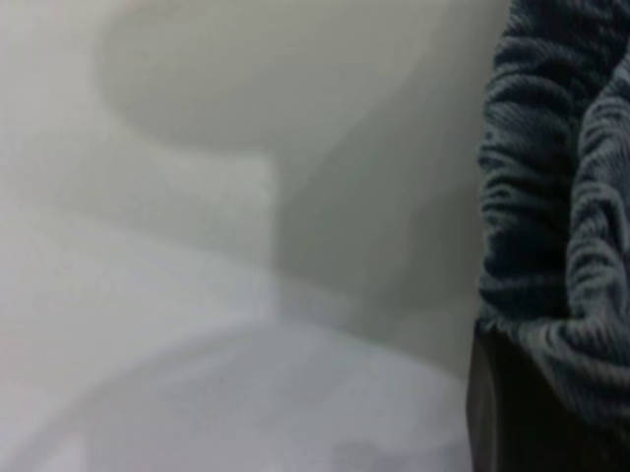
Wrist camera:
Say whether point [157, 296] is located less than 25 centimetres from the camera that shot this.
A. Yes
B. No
A

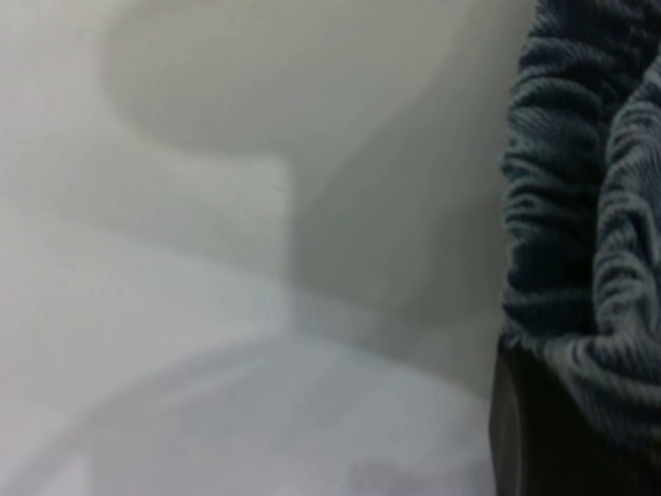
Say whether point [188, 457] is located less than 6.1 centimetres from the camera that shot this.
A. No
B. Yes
A

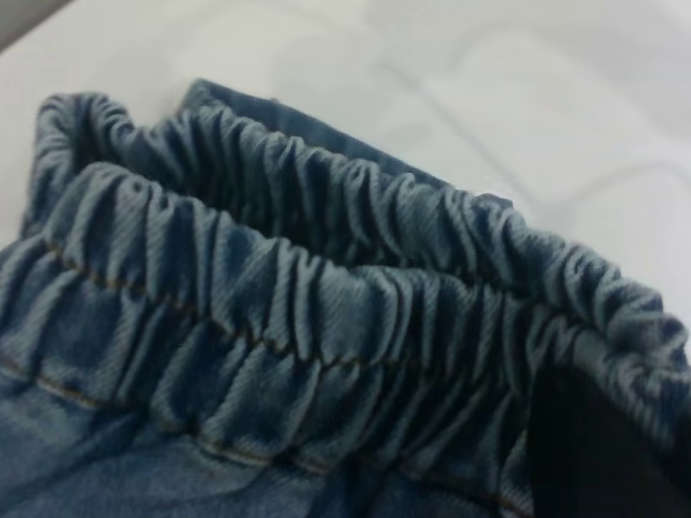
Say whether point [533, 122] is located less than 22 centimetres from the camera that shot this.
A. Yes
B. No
B

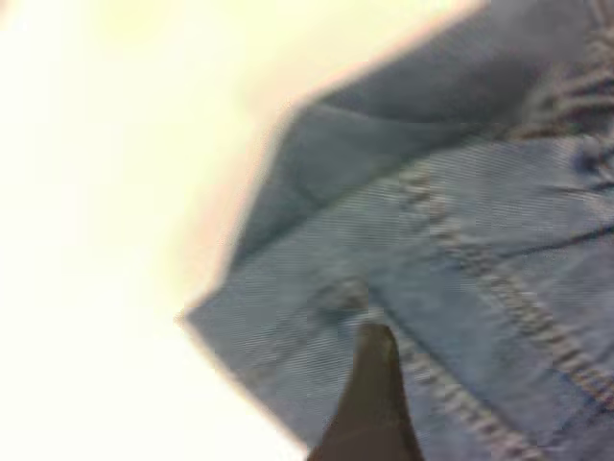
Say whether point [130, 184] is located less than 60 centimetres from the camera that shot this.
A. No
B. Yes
B

